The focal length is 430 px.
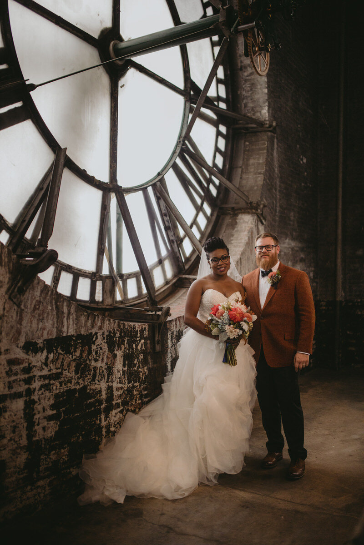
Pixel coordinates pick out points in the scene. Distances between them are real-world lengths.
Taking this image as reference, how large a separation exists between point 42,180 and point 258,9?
7.27ft

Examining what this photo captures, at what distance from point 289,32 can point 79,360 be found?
611 cm

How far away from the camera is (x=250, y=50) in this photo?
3.71 meters

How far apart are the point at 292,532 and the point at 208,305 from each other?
163 cm

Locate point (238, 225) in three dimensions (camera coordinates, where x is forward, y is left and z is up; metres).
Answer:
(5.65, -0.73, 0.61)

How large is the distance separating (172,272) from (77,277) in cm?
152

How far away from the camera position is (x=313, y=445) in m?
3.82

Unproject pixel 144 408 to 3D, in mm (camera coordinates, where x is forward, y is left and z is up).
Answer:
(3500, 299, -1103)

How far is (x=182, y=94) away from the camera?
5.08m

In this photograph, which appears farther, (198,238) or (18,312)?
(198,238)

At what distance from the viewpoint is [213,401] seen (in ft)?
10.3

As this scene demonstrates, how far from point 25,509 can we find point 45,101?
114 inches

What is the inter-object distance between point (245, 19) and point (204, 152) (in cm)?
213

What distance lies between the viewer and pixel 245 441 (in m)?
3.20

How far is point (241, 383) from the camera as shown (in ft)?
10.8

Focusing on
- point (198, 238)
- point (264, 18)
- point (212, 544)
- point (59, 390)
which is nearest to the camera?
point (212, 544)

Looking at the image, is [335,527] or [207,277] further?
[207,277]

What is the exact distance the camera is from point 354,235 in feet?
23.9

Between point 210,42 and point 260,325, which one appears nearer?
point 260,325

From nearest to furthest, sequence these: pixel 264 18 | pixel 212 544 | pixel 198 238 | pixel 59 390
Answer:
pixel 212 544 < pixel 59 390 < pixel 264 18 < pixel 198 238

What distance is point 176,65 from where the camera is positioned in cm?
502

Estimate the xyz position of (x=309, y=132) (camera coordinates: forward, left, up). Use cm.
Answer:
(728, -214, 236)

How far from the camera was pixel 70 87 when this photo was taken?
11.9 feet
